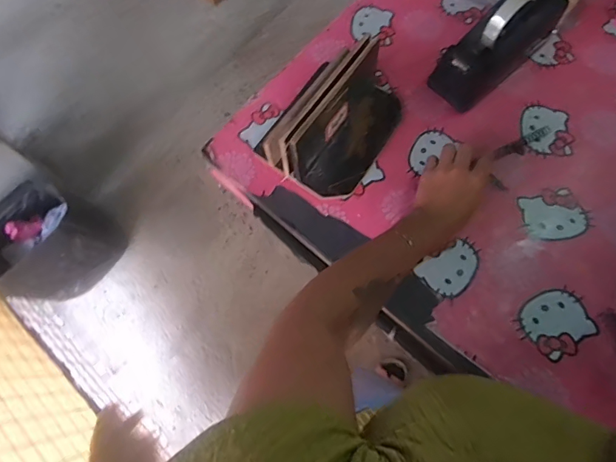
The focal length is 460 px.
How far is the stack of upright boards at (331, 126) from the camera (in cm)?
62.8
